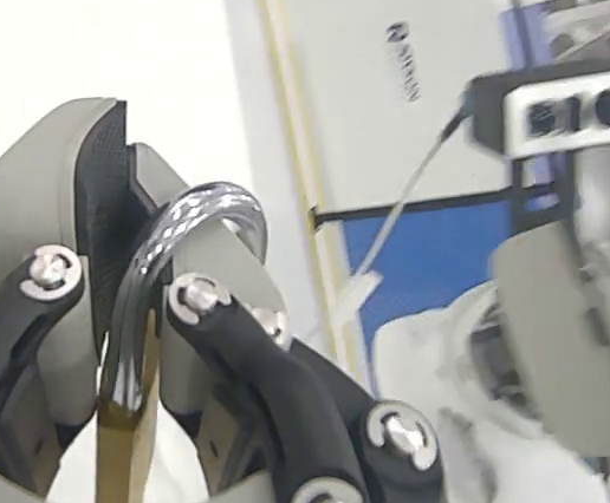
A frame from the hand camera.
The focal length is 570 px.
Could you estimate how far the spot at pixel [460, 227] is from the camera?
A) 0.68 m
B) 1.45 m
C) 6.71 m
D) 3.12 m
D) 3.12 m
What's the as-the-crow-flies distance from the spot at pixel [441, 224] to the spot at pixel [341, 70]?
A) 0.61 m
B) 1.47 m
C) 0.39 m
D) 0.94 m
D) 0.94 m
Distance from camera: which is greater, the spot at pixel [185, 41] or the spot at pixel [415, 130]?
A) the spot at pixel [415, 130]
B) the spot at pixel [185, 41]
A) the spot at pixel [415, 130]
5.8 m — is the spot at pixel [341, 70] closer than that to the camera?
A) Yes
B) No
A) Yes
How much distance separates the camera from the spot at pixel [160, 69]?
A) 0.11 m
B) 0.22 m
C) 0.44 m
C) 0.44 m
What is the direct line distance between the spot at pixel [460, 227] and the spot at pixel [185, 41]?
A) 4.83 m
B) 2.77 m
B) 2.77 m
